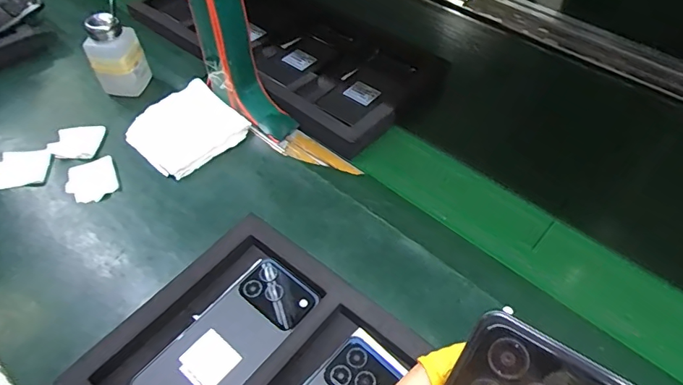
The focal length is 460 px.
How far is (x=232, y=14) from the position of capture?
530mm

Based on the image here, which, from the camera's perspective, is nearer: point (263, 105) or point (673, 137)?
point (263, 105)

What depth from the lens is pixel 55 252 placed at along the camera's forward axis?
1.553 feet

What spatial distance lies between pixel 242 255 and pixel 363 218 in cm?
13.5

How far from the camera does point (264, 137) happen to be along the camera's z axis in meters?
0.582

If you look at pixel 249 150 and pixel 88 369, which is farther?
pixel 249 150

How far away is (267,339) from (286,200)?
177 mm

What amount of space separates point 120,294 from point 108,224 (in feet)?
0.289

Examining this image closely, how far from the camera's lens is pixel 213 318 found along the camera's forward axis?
41.4 centimetres

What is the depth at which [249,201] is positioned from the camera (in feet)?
1.721

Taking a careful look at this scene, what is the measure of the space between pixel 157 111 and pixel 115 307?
0.255 metres

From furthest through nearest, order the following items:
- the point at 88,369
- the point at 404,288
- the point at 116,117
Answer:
the point at 116,117
the point at 404,288
the point at 88,369

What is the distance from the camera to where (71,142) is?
0.557m

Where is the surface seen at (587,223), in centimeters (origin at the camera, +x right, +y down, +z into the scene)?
(45.4, 5.8, 84.6)

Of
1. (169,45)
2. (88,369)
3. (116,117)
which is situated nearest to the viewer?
(88,369)

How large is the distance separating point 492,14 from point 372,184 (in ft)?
1.386

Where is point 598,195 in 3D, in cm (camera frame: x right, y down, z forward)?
(46.5, 0.6, 83.1)

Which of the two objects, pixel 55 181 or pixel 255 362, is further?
pixel 55 181

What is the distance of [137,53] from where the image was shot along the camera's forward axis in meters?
0.597

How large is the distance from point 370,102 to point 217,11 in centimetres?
22.4

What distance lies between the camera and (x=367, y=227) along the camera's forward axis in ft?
1.623

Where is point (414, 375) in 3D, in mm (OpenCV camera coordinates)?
(35, 87, 218)

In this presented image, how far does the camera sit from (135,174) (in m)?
0.543
